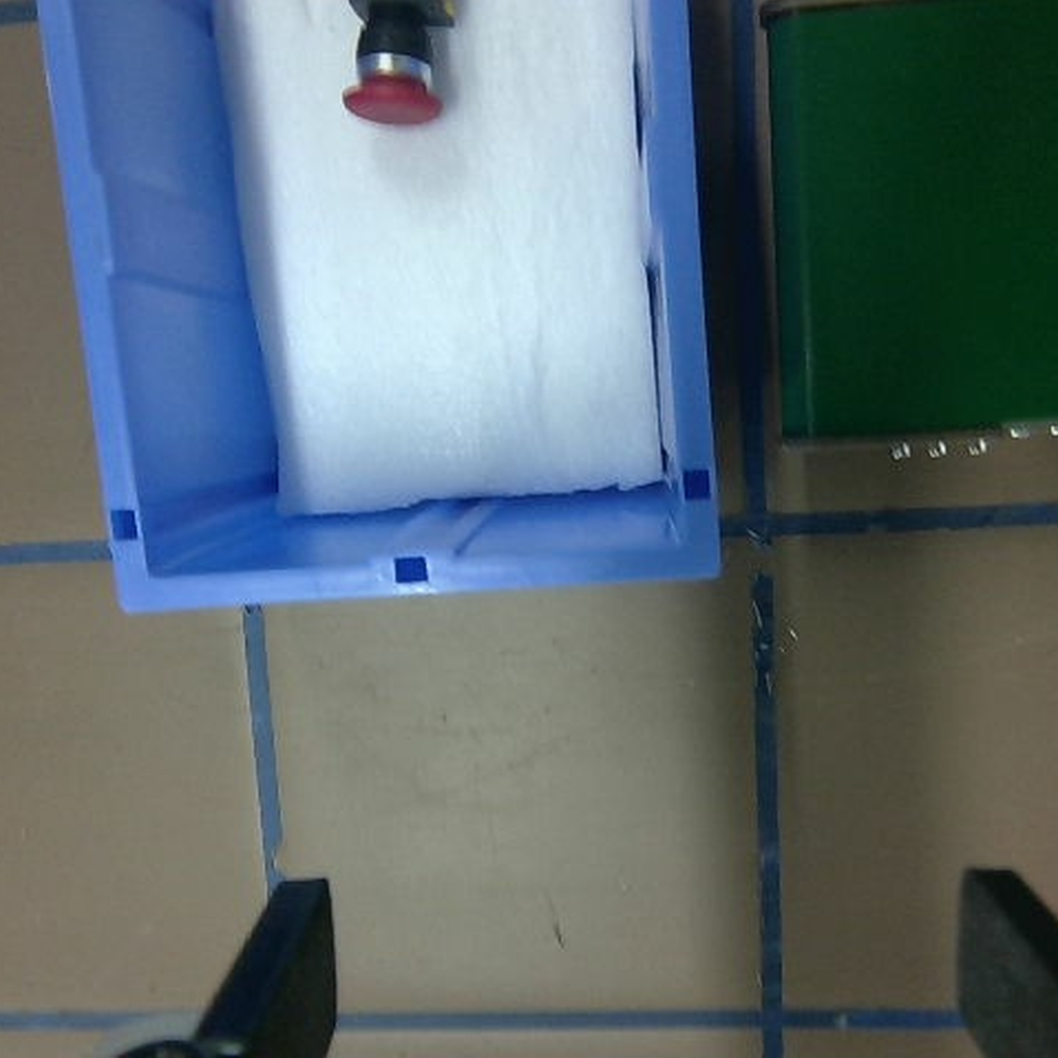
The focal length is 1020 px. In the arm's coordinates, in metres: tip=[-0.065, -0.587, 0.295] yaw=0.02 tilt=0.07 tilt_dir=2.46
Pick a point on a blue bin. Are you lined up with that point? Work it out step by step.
Blue bin: at (186, 440)
Spot straight below the gripper: (627, 614)
Error right in the picture ~ -0.151 m
Error up in the picture ~ 0.078 m
Picture right, in the arm's axes = (cos(yaw), sin(yaw)) = (cos(0.02), sin(0.02)) = (1.000, 0.020)
Picture up, in the arm's axes = (-sin(yaw), cos(yaw)) = (-0.020, 1.000)
Move = error right * picture right + error up * picture up = -0.151 * (1.000, 0.020) + 0.078 * (-0.020, 1.000) = (-0.153, 0.075) m
Target = tip + move = (-0.065, -0.587) + (-0.153, 0.075) = (-0.218, -0.512) m
Distance to move = sqrt((-0.153)**2 + 0.075**2) = 0.170 m
Lined up (within 0.02 m)? 0.170 >= 0.02, so no
